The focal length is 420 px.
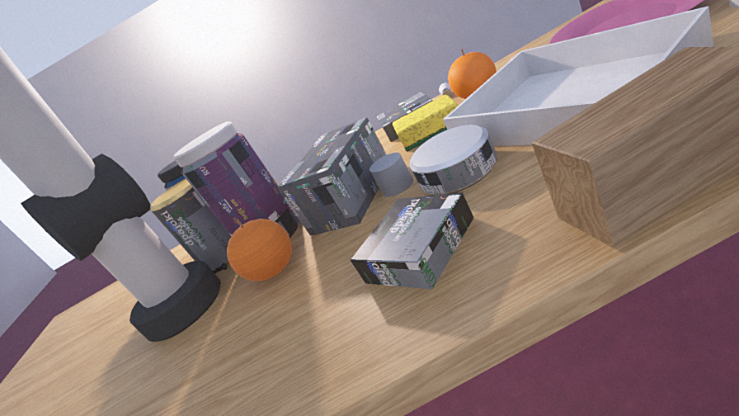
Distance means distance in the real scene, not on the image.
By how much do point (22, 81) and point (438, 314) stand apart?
39.8 cm

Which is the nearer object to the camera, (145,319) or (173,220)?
(145,319)

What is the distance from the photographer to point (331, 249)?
44.6cm

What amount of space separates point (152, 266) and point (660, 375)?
0.996 meters

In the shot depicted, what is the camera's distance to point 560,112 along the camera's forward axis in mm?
376

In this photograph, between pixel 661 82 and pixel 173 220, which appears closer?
pixel 661 82

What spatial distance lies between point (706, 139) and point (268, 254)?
0.358 meters

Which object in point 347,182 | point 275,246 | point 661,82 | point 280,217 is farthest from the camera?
point 280,217

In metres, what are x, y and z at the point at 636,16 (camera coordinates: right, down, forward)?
(0.350, -0.252, 0.558)

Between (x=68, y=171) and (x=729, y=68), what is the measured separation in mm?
507

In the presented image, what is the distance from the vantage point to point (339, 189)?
1.450ft

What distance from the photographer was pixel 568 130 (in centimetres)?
27.4

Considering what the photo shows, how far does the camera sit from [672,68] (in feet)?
0.897

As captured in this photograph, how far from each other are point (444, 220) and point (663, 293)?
99.1cm

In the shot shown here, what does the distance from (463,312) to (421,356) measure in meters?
0.041

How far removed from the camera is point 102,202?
0.409m

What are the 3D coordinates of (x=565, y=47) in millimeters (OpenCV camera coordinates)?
(235, -192, 509)

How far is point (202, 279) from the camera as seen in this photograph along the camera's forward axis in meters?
0.470

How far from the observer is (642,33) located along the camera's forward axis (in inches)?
17.44

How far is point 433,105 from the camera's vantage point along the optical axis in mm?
577

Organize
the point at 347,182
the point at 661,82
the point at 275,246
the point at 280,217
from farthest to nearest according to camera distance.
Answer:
the point at 280,217
the point at 347,182
the point at 275,246
the point at 661,82

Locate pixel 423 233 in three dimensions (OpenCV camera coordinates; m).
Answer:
(0.042, 0.020, 0.331)

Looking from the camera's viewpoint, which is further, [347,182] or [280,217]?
[280,217]
